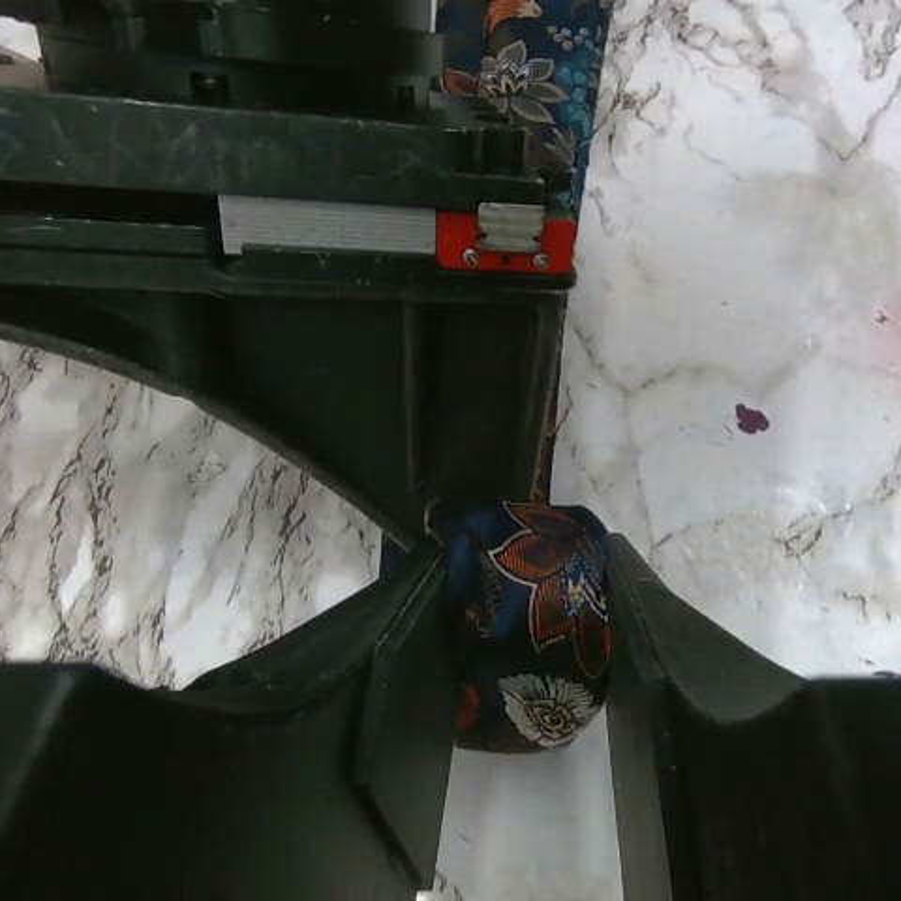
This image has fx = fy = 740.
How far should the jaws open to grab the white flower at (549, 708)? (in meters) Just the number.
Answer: 0.016
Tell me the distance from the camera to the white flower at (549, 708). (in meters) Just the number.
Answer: 0.130
